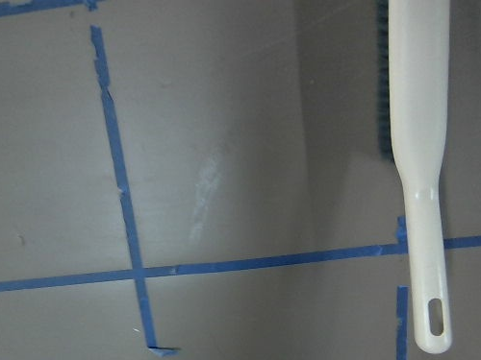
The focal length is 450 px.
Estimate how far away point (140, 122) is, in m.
0.373
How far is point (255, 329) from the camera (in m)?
0.434
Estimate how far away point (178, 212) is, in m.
0.399
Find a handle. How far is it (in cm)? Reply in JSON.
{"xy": [424, 234], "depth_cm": 33.8}
